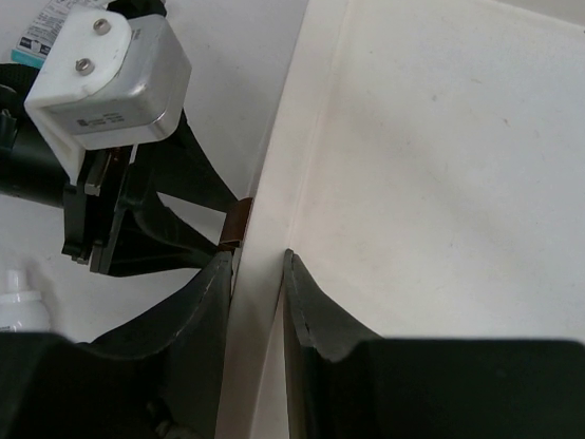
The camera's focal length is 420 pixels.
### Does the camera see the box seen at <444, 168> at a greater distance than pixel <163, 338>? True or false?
True

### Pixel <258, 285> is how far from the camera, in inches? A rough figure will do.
Approximately 5 inches

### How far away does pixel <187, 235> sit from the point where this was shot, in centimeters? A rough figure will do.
Approximately 24 centimeters

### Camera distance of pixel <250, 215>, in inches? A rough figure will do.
Approximately 6 inches

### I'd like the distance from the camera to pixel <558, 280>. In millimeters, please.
Approximately 164 millimeters

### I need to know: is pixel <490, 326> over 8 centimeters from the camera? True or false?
True

